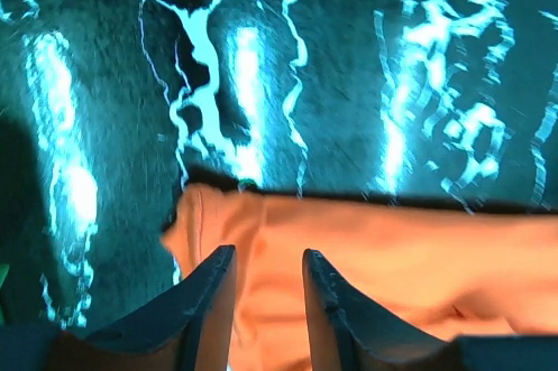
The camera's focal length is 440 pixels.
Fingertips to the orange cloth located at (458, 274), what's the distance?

roughly 5.3 inches

